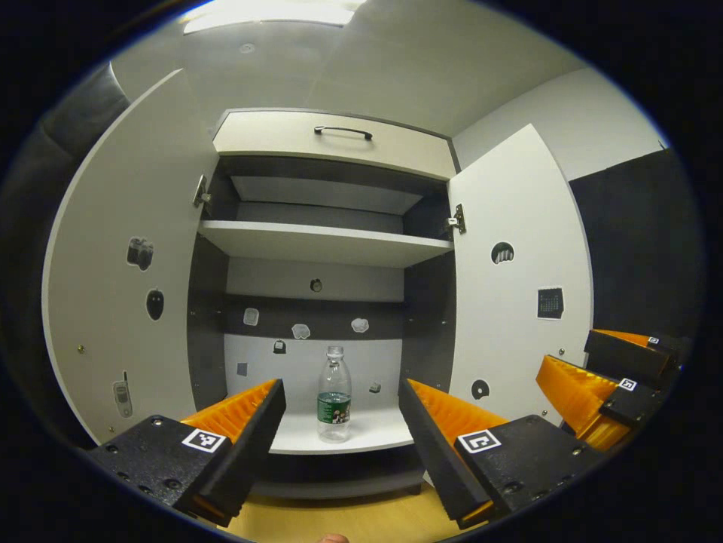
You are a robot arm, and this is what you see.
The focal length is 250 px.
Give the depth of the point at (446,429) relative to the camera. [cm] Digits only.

8.2

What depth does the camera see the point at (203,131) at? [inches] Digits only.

9.7

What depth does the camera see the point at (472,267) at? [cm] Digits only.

37.7

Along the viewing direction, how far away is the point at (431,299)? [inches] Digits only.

20.0

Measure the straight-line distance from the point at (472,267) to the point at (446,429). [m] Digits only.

0.342

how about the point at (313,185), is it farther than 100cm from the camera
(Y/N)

N

